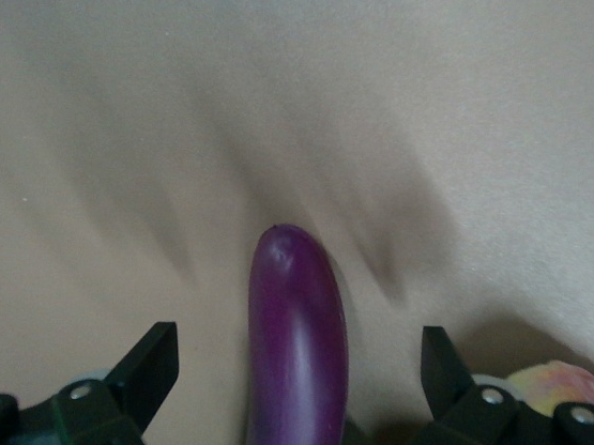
How far away from the fingertips is the peach?
1: 14.2 cm 2: 9.7 cm
Answer:
2: 9.7 cm
Depth reading at the eggplant?
1: 28.1 cm 2: 14.4 cm
Answer:
2: 14.4 cm
